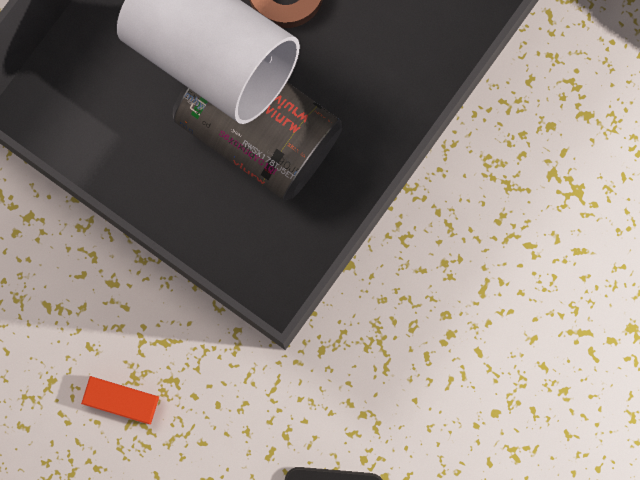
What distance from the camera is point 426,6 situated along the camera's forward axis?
1.29 m

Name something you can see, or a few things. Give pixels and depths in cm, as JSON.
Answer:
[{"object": "mug", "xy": [213, 50], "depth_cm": 113.4}]

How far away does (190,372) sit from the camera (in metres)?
1.26

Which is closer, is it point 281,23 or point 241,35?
point 241,35

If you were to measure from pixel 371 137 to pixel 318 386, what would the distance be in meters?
0.20

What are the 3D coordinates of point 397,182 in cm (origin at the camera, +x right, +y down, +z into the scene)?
(5.4, -4.0, 115.6)

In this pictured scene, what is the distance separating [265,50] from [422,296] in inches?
9.86

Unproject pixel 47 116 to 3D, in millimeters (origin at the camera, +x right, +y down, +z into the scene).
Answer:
(-211, -96, 1277)

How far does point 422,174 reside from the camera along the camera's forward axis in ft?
4.19

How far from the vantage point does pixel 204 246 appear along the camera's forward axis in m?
1.27

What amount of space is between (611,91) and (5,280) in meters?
0.49

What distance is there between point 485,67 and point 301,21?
0.16 meters

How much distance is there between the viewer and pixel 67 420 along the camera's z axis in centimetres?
125.5

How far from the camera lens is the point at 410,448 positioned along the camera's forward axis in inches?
49.42

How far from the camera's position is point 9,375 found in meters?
1.26

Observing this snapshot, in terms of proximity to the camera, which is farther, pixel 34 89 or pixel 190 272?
pixel 34 89

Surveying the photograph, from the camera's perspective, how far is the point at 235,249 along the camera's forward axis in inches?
49.89

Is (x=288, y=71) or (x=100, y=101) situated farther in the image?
(x=100, y=101)
